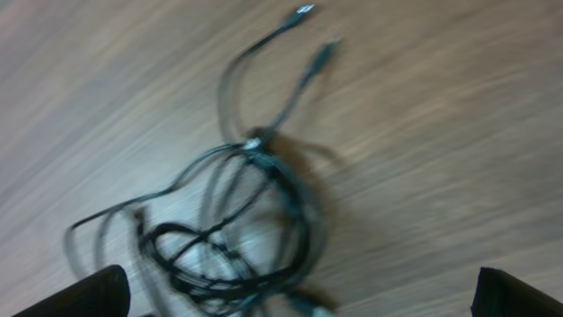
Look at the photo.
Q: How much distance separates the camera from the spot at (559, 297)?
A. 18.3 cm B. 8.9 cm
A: A. 18.3 cm
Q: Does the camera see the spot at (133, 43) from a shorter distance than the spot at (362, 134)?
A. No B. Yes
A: A. No
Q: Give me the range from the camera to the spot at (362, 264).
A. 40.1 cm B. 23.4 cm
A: B. 23.4 cm
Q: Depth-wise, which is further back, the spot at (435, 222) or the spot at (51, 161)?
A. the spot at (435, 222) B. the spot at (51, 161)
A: B. the spot at (51, 161)
